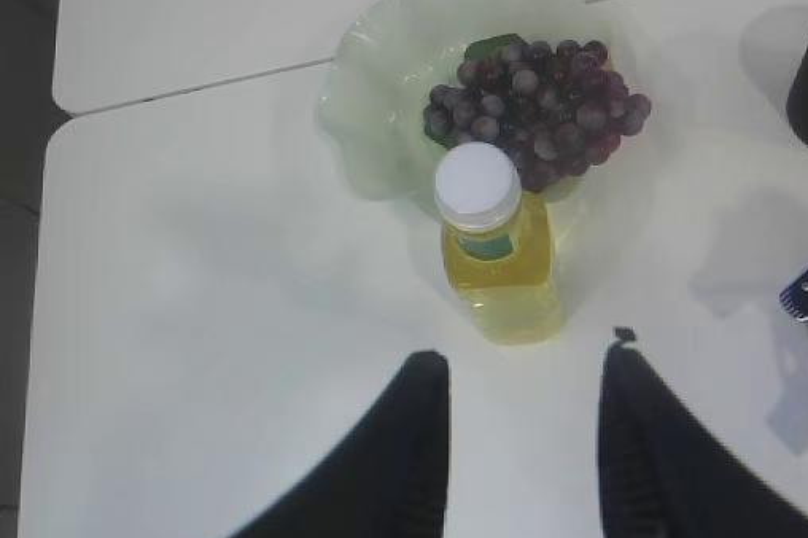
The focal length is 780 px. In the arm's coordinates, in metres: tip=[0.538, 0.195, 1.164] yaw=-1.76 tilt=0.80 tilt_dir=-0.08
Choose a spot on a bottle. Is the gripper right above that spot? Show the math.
Bottle: at (497, 247)
Where the gripper would land: (585, 528)
Offset right in the image ≈ -0.038 m
Offset up in the image ≈ 0.126 m
Image right, in the arm's axes = (cos(yaw), sin(yaw)) = (cos(-1.76), sin(-1.76)) = (-0.188, -0.982)
Image up, in the arm's axes = (-sin(yaw), cos(yaw)) = (0.982, -0.188)
Move = offset right * image right + offset up * image up = -0.038 * (-0.188, -0.982) + 0.126 * (0.982, -0.188) = (0.131, 0.014) m
Goal = tip + move = (0.538, 0.195) + (0.131, 0.014) = (0.669, 0.209) m
Distance to move = sqrt(0.131^2 + 0.014^2) = 0.132 m
Lined up (within 0.02 m)? 0.132 >= 0.02, so no
